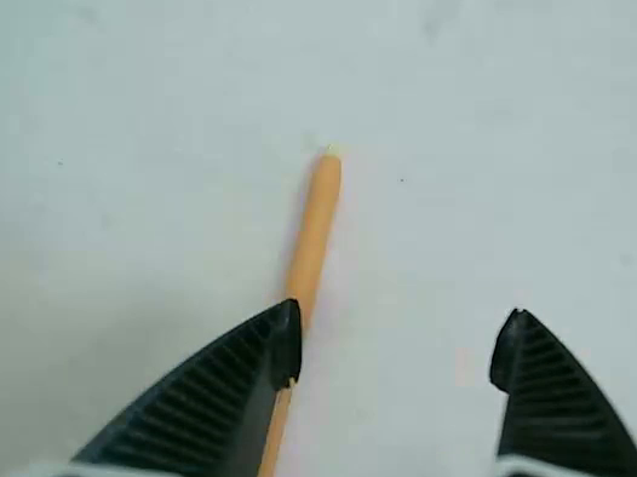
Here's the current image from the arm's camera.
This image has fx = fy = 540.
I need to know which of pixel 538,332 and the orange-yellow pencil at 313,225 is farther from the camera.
the orange-yellow pencil at 313,225
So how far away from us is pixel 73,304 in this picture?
19.7 centimetres
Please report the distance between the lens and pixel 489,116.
21.4 centimetres
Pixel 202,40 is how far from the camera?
21.2 centimetres
